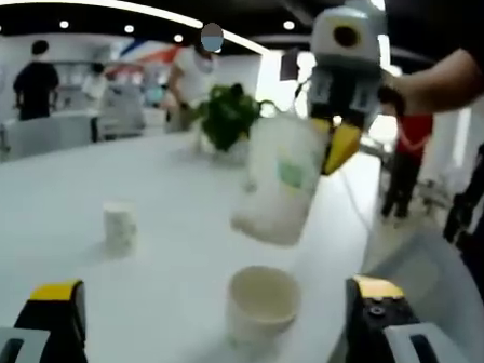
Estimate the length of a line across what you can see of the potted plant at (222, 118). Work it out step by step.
Actual size ~ 24.2 cm
Edge pixels: (205, 135), (249, 94)
Size in pixels = sqrt((249 - 205)**2 + (135 - 94)**2) = 60 px
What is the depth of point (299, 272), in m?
0.364
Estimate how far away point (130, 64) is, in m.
4.711
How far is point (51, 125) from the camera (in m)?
0.929
